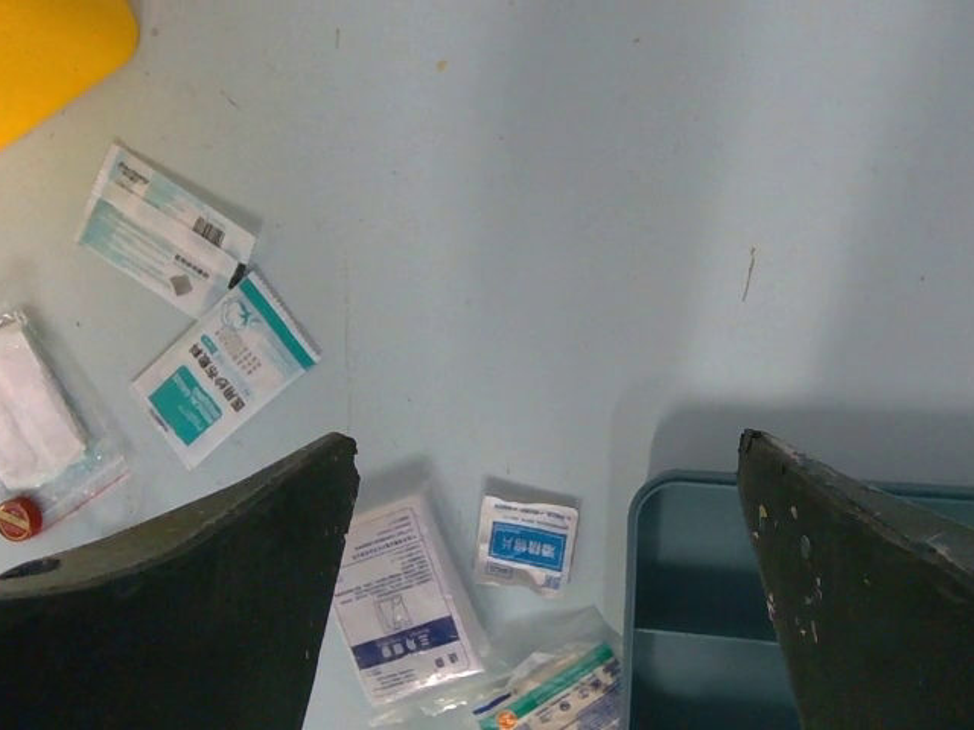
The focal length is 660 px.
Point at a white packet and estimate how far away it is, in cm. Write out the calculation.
Position in the image: (235, 361)
Edges: (188, 330), (256, 410)
Size in pixels = sqrt((256 - 188)^2 + (410 - 330)^2) = 105 px
Actual size ≈ 5.9 cm
Distance = focal length * actual size / size in pixels = 660 * 5.9 / 105 = 37.1 cm
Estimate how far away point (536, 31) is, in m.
0.318
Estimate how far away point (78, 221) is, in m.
0.366
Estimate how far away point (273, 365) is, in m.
0.354
